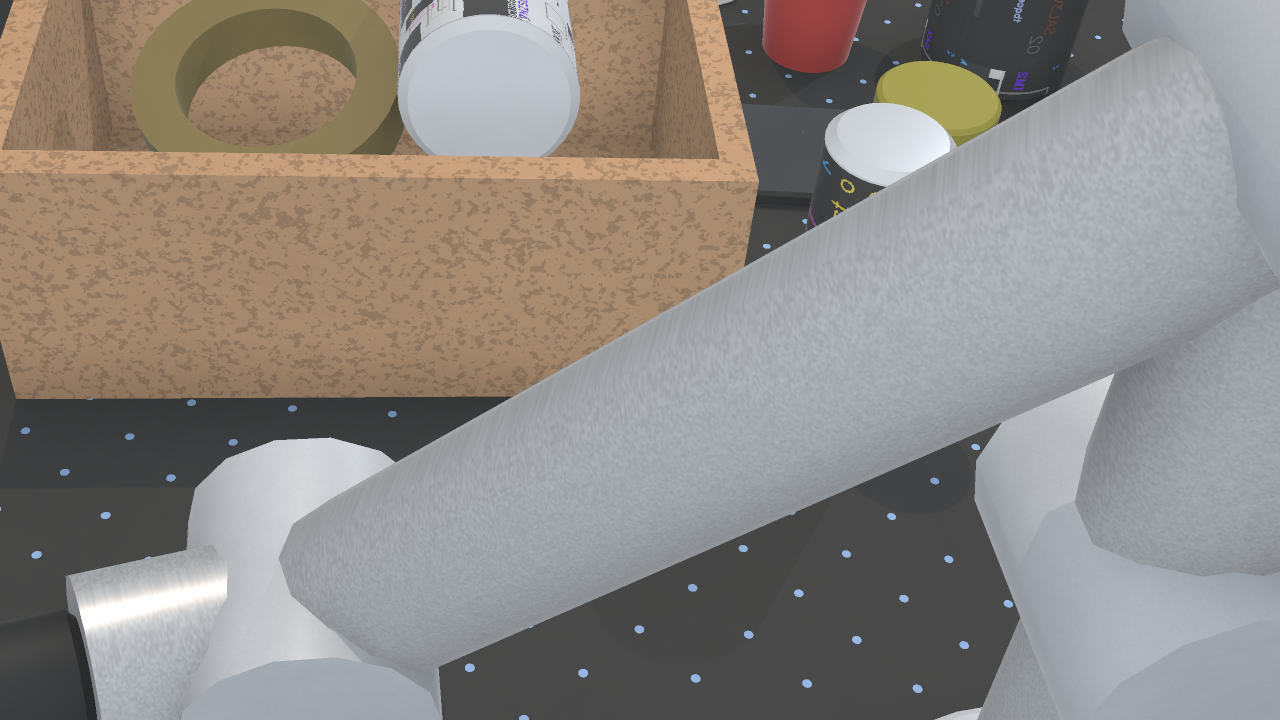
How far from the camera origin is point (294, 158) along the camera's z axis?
606 millimetres

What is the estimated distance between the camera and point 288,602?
18.59 inches

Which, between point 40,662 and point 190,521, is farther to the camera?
point 190,521

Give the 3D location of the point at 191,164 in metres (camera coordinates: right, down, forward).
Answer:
(-0.169, -0.073, 0.598)

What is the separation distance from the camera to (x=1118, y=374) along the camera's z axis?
1.259 ft

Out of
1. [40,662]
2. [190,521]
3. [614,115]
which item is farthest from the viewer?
[614,115]

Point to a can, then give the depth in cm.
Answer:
(487, 76), 63.6 cm

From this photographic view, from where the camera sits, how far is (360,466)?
51.9 centimetres

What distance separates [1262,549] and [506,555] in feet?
0.62

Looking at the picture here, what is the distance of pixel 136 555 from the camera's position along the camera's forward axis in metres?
0.61

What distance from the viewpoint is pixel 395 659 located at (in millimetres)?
469

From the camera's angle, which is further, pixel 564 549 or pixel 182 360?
pixel 182 360

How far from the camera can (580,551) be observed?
41.5cm

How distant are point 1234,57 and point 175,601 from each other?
0.33 meters

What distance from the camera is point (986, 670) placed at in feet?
2.00

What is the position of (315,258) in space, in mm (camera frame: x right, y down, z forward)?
(-128, -40, 627)

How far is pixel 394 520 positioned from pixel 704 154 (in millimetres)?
270

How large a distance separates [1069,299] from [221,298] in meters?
0.40
